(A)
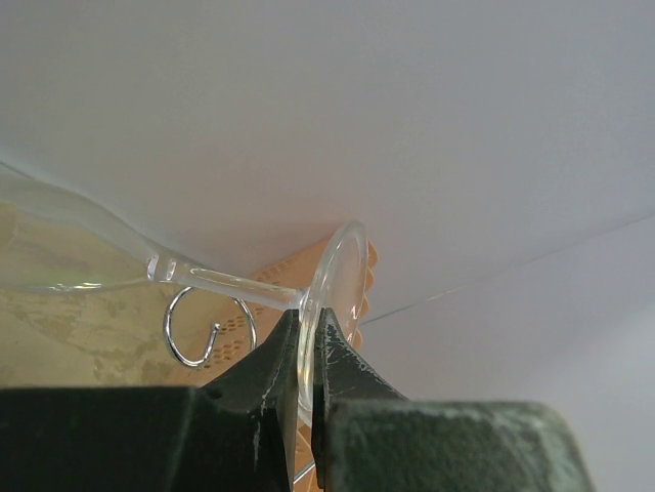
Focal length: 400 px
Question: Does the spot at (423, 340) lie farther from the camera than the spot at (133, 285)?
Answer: yes

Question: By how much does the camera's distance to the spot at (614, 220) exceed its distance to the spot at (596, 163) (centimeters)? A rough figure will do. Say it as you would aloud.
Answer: sixteen centimetres

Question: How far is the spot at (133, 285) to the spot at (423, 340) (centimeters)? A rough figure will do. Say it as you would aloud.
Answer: sixty-eight centimetres

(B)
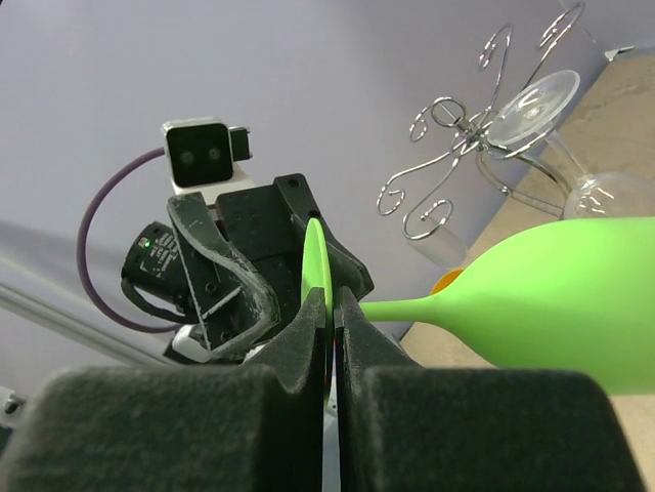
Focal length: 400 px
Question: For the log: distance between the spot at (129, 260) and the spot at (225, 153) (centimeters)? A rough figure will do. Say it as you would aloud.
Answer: eleven centimetres

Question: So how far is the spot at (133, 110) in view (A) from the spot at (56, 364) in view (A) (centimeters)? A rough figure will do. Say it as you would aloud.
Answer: thirty-one centimetres

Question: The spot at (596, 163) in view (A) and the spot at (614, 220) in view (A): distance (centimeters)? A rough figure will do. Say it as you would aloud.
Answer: twenty-three centimetres

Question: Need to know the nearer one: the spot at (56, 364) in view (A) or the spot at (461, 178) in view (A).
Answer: the spot at (56, 364) in view (A)

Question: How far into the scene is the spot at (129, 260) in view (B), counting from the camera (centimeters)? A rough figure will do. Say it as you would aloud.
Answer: thirty-one centimetres

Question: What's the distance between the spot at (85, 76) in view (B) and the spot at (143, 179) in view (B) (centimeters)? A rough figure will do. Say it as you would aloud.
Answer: nineteen centimetres

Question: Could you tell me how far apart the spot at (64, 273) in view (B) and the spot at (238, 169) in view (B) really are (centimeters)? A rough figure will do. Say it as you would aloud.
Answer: sixty-six centimetres

